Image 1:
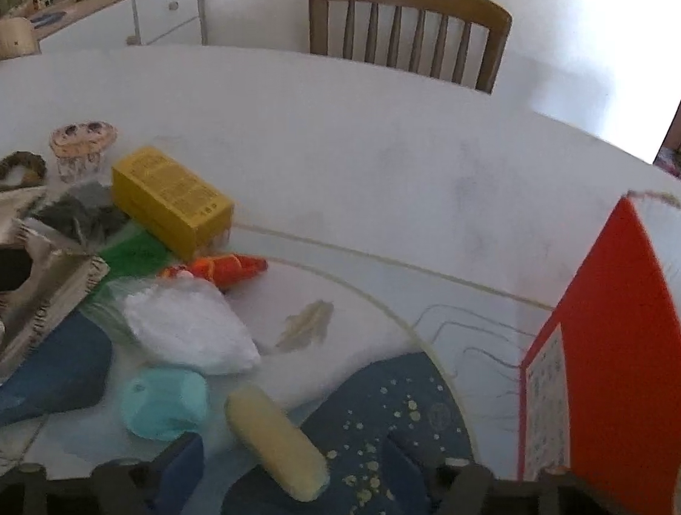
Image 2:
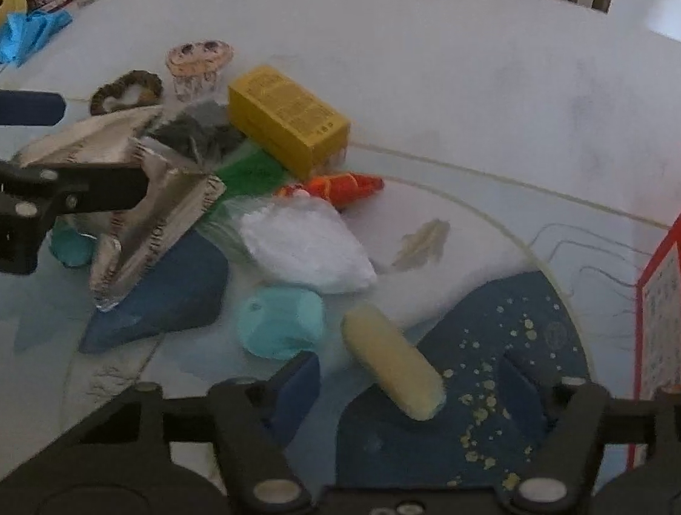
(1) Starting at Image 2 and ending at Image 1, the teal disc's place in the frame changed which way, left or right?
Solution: left
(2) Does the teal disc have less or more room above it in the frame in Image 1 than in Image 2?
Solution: more
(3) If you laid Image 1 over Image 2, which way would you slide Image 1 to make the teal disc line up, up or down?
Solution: up
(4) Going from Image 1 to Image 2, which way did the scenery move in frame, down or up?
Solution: up
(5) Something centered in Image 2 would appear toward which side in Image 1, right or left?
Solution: left
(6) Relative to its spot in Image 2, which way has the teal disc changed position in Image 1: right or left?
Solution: left
